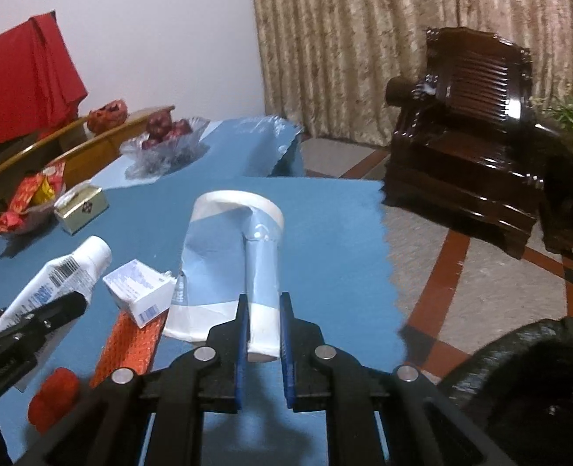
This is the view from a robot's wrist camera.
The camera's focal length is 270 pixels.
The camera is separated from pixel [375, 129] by 194.7 cm.
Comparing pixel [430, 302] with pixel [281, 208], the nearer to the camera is pixel [281, 208].
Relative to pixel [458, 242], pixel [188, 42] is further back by 53.0 cm.
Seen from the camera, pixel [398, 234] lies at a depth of 111.9 cm.
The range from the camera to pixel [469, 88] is 113.5 cm.
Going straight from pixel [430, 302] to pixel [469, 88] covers 126.3 cm.
